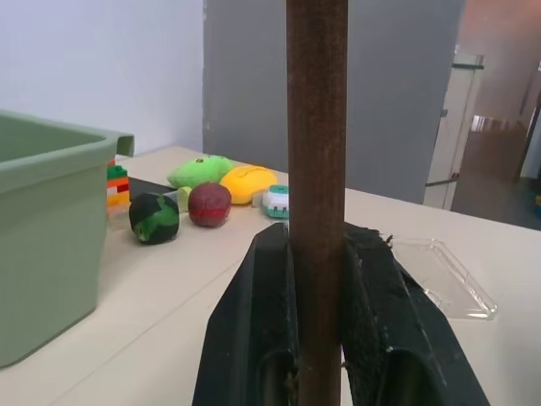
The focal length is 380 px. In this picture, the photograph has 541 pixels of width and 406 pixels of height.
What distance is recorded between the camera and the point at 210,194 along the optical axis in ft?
1.632

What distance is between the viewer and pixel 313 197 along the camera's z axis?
3.06 inches

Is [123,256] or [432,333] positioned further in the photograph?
[123,256]

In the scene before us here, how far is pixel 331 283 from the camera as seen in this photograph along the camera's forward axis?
0.266 feet

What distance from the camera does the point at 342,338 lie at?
82 millimetres

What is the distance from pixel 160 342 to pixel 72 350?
0.065 meters

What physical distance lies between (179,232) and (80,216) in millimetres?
200

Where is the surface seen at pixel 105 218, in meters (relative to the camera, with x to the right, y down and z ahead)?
(-0.135, 0.013, 0.311)

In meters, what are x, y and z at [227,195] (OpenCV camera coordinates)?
(-0.058, -0.010, 0.510)

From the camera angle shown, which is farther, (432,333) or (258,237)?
(258,237)

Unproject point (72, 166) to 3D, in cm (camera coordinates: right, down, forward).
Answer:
(-13.2, -2.4, 25.4)

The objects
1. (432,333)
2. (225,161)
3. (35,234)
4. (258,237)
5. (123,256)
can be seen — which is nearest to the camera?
(432,333)

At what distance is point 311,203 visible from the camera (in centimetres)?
7.8

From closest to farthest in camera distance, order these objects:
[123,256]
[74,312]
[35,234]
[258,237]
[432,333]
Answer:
[432,333] → [258,237] → [35,234] → [74,312] → [123,256]

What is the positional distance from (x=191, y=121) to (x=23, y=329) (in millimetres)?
740

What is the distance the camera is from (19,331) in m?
0.266

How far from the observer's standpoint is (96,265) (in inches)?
12.54

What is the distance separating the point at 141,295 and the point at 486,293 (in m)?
0.348

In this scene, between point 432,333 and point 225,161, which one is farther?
point 225,161

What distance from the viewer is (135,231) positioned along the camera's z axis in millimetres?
444

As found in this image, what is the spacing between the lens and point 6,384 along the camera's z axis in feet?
0.844

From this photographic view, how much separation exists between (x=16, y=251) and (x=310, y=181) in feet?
0.787
